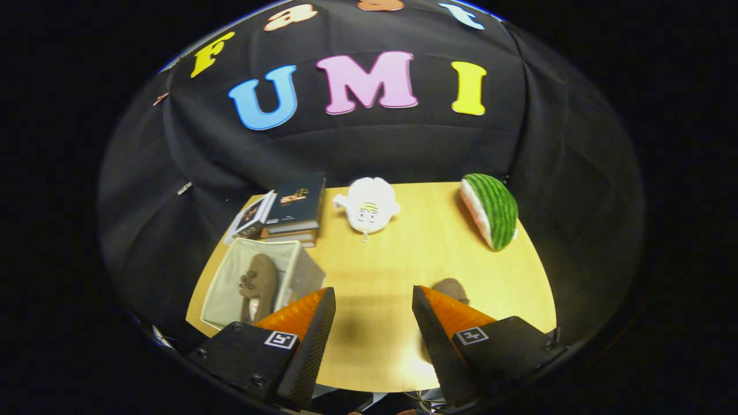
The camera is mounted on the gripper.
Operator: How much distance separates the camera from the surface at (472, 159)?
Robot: roughly 77.8 cm
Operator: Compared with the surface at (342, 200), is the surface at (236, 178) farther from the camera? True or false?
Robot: true
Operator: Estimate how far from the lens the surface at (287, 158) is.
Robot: roughly 75.2 cm
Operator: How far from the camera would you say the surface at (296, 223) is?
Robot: roughly 46.8 cm
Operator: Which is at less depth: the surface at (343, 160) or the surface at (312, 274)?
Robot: the surface at (312, 274)
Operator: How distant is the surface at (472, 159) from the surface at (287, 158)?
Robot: roughly 85.5 cm
